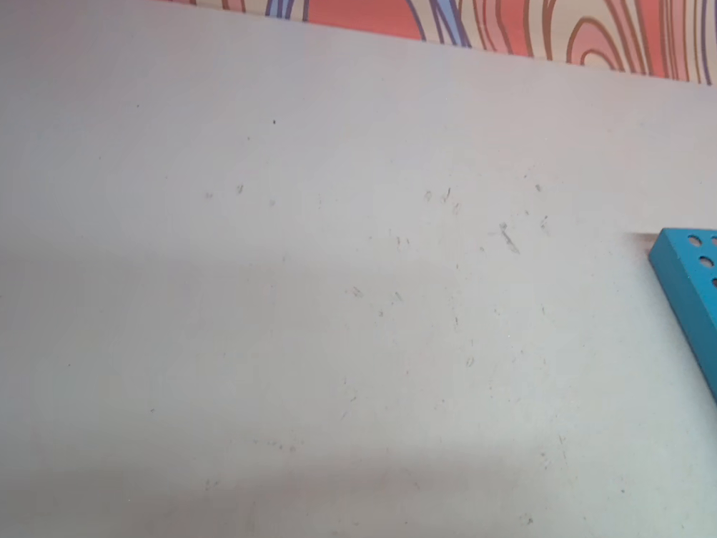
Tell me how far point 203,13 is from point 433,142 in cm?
19.4

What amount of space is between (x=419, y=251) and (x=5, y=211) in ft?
0.58

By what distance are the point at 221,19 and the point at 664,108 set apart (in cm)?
34.1

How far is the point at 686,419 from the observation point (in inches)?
7.01

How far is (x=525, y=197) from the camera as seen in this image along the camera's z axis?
276mm

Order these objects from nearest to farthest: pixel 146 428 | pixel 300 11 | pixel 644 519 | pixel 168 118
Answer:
pixel 644 519 < pixel 146 428 < pixel 168 118 < pixel 300 11

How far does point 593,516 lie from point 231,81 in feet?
1.02

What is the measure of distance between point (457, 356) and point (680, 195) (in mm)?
207

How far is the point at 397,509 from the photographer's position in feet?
0.53

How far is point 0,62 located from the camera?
1.105ft

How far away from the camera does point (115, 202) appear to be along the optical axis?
26.4 cm

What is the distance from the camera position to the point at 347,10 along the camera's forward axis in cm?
42.6

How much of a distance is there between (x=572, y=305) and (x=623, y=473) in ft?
0.27

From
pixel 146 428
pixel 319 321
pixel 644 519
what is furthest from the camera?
pixel 319 321

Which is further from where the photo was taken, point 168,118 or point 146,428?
point 168,118

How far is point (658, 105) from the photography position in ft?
1.18

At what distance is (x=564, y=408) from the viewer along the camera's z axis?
0.18m

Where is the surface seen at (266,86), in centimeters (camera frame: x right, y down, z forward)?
(-5.1, -10.5, 33.9)

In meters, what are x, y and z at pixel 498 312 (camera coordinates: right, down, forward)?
(0.067, 0.019, 0.219)

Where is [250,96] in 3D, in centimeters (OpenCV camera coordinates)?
(-5.9, -9.6, 33.1)

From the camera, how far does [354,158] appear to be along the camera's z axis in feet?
0.96

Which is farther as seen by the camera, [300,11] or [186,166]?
[300,11]

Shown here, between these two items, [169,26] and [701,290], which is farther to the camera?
[169,26]
